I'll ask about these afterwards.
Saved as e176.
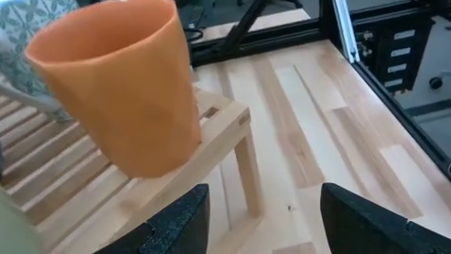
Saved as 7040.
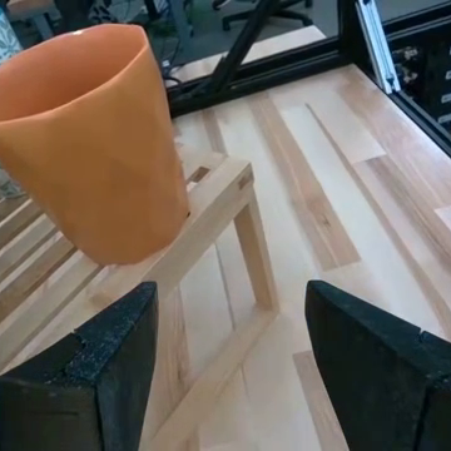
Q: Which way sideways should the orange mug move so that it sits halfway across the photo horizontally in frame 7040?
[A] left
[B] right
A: B
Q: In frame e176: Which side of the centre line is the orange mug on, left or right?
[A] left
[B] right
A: A
